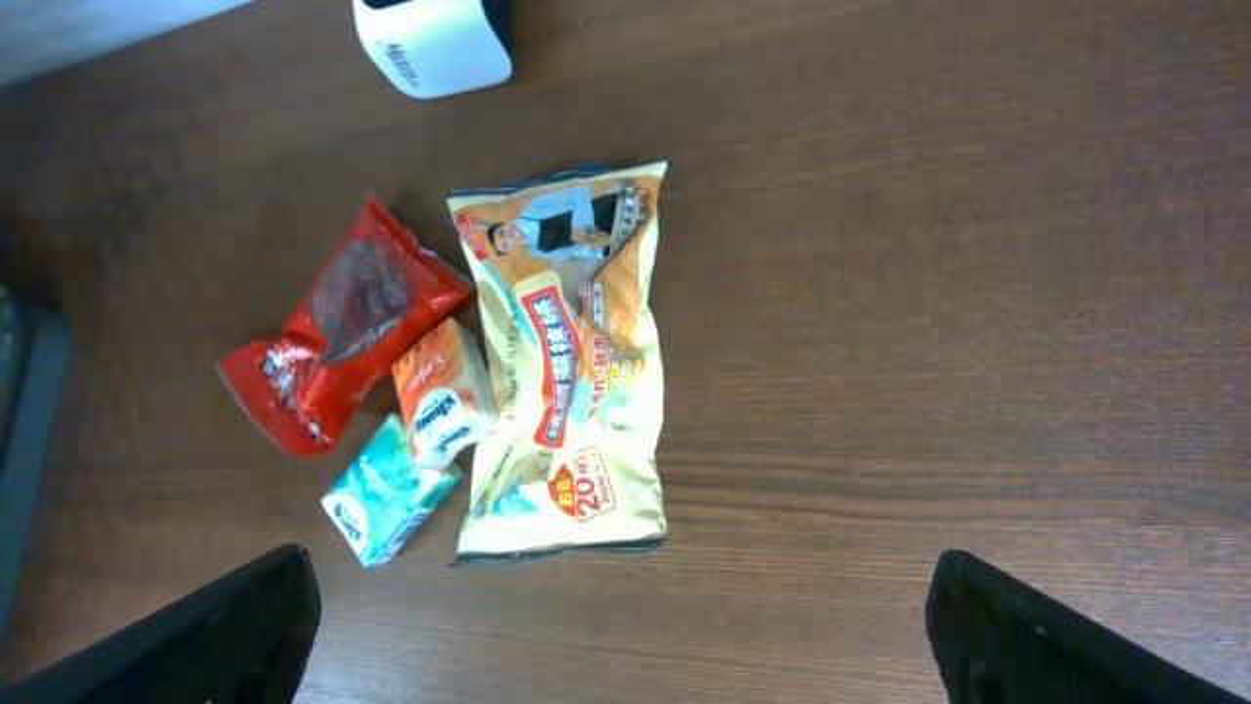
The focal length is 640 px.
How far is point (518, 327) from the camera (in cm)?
36.2
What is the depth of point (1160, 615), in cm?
25.8
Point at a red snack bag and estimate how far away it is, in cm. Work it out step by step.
Pixel: (384, 294)
Endpoints: (258, 424), (417, 243)
Apparent span = sqrt((417 - 258)^2 + (424 - 243)^2) = 241 px
Physical span ≈ 15.0 cm
Distance = focal length * physical span / apparent span = 640 * 15.0 / 241 = 39.8 cm
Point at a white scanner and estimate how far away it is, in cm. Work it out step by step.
Pixel: (436, 40)
Endpoints: (364, 48), (507, 48)
Apparent span = 507 - 364 = 143 px
Physical span ≈ 9.1 cm
Distance = focal length * physical span / apparent span = 640 * 9.1 / 143 = 40.7 cm
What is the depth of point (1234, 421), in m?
0.26
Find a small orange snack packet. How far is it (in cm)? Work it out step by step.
Pixel: (440, 370)
Endpoints: (402, 404), (487, 383)
Apparent span = sqrt((487 - 402)^2 + (404 - 383)^2) = 88 px
Physical span ≈ 5.1 cm
Distance = focal length * physical span / apparent span = 640 * 5.1 / 88 = 37.1 cm
